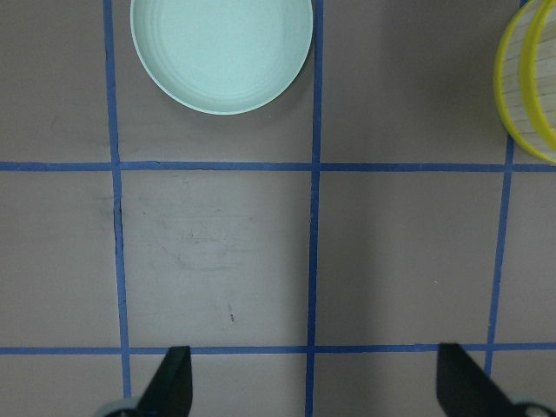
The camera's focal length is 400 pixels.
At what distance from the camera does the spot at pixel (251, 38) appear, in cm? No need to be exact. 46
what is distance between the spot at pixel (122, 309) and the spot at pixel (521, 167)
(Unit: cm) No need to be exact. 54
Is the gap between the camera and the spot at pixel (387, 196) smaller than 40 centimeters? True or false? false
